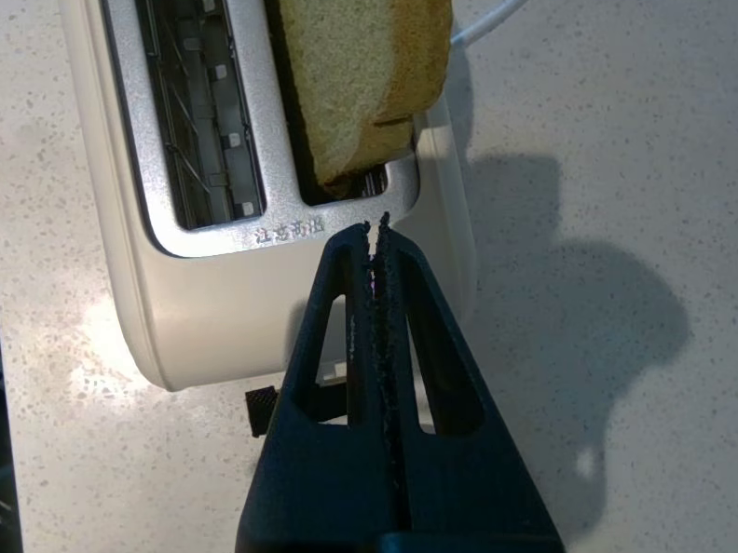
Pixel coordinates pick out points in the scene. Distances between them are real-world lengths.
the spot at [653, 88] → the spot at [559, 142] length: 7.2 cm
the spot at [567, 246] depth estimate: 39.0 cm
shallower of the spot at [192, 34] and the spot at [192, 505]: the spot at [192, 34]
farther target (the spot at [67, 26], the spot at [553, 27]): the spot at [553, 27]
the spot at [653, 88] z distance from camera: 40.0 cm
